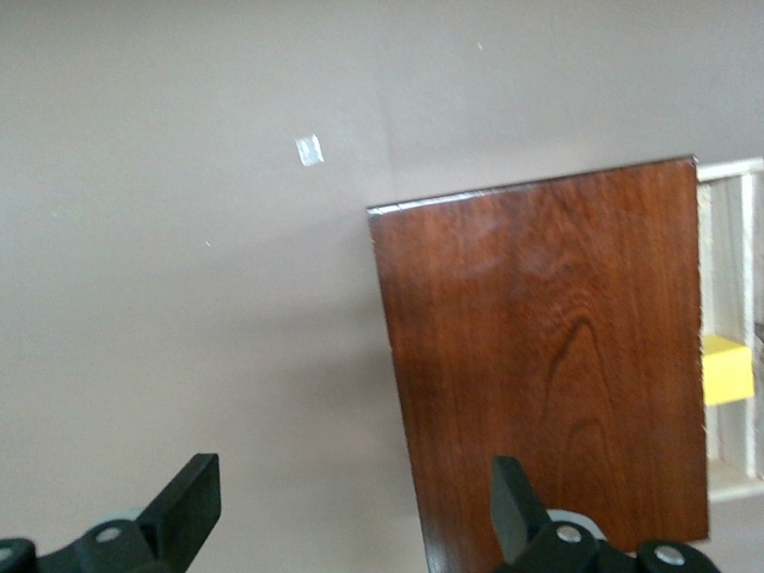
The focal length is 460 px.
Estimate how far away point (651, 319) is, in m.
0.375
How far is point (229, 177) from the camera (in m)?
0.545
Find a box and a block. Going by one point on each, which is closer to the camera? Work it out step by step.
Box: at (549, 358), depth: about 37.8 cm
Block: at (726, 370), depth: about 42.8 cm
Compare the depths: 37.8 < 42.8
Closer to the camera: box
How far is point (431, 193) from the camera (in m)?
0.556
